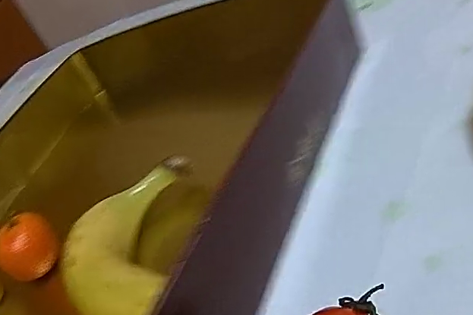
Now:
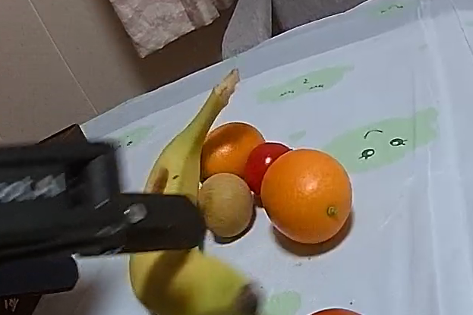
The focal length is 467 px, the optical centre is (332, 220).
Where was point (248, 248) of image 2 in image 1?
out of view
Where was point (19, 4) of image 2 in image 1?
out of view
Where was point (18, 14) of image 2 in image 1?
out of view
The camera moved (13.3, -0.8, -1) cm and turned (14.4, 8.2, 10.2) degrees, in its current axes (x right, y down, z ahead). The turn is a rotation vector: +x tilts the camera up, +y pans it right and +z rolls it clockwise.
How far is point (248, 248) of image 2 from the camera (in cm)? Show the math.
Match in image 1: out of view, so can't triangulate
Estimated depth ≈ 19.6 cm
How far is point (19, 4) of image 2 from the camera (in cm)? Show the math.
Match in image 1: out of view, so can't triangulate
Estimated depth ≈ 105.7 cm
